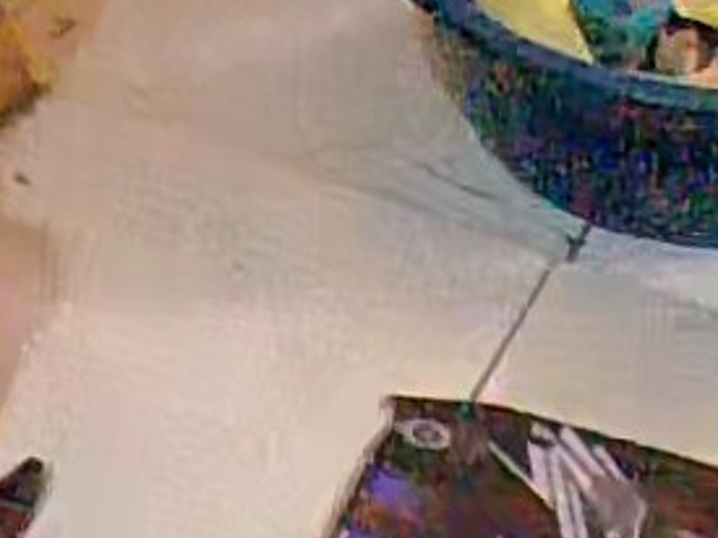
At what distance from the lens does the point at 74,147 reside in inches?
30.74

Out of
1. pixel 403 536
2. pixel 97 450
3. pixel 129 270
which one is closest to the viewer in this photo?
pixel 403 536

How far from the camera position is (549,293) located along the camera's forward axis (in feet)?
2.309

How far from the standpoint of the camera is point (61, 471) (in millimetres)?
646

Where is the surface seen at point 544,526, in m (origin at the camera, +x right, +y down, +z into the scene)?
(0.062, 0.086, 0.506)

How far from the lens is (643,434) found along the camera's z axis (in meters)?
0.662

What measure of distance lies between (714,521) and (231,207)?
0.327m

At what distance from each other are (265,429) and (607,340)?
16.3cm

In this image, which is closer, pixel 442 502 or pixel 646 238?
pixel 442 502

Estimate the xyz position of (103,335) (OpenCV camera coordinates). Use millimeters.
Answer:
(-121, 32, 694)

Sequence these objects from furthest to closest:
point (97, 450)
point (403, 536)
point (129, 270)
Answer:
point (129, 270) > point (97, 450) > point (403, 536)

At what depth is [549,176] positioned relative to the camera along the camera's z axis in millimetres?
749

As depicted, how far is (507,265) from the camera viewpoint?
736mm

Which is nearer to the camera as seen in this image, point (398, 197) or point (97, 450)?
point (97, 450)

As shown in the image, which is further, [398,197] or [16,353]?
[398,197]

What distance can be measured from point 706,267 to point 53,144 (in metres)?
0.341

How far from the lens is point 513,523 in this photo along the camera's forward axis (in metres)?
0.507

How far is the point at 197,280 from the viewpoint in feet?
2.385

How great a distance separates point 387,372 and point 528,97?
0.146 meters

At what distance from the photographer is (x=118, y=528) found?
0.635 metres

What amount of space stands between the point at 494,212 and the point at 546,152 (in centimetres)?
5.1

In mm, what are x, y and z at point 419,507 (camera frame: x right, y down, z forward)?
(20, 82, 512)

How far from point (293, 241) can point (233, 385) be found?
0.290ft
